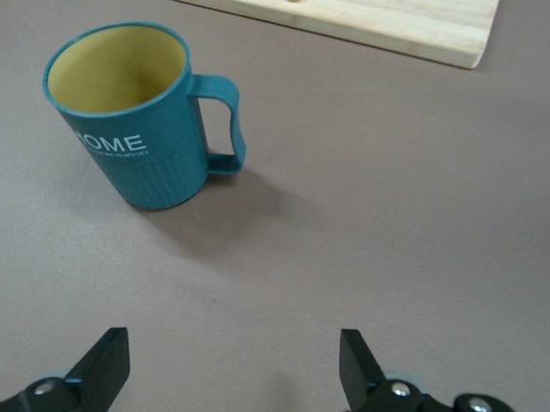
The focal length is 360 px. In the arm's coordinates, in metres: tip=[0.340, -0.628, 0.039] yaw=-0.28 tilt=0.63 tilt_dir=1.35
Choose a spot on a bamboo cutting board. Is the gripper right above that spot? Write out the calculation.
Bamboo cutting board: pixel (437, 25)
Spot straight below the gripper: (243, 366)
Error right in the image ≈ 0.182 m
Error up in the image ≈ 0.287 m
Image right, in the arm's axes = (cos(yaw), sin(yaw)) = (cos(-0.28), sin(-0.28)) = (0.961, -0.276)
Image up, in the arm's axes = (-sin(yaw), cos(yaw)) = (0.276, 0.961)
Move = error right × image right + error up × image up = 0.182 × (0.961, -0.276) + 0.287 × (0.276, 0.961) = (0.254, 0.226) m
New position = tip + move = (0.340, -0.628) + (0.254, 0.226) = (0.594, -0.402) m
Length of the move = √(0.254² + 0.226²) = 0.340 m
Lined up (within 0.02 m)? 0.340 ≥ 0.02, so no
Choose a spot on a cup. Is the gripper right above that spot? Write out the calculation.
Cup: pixel (121, 83)
Spot straight below the gripper: (243, 366)
Error right in the image ≈ -0.081 m
Error up in the image ≈ 0.177 m
Image right, in the arm's axes = (cos(yaw), sin(yaw)) = (cos(-0.28), sin(-0.28)) = (0.961, -0.276)
Image up, in the arm's axes = (-sin(yaw), cos(yaw)) = (0.276, 0.961)
Move = error right × image right + error up × image up = -0.081 × (0.961, -0.276) + 0.177 × (0.276, 0.961) = (-0.029, 0.192) m
New position = tip + move = (0.340, -0.628) + (-0.029, 0.192) = (0.311, -0.436) m
Length of the move = √((-0.029)² + 0.192²) = 0.194 m
Lined up (within 0.02 m)? 0.194 ≥ 0.02, so no
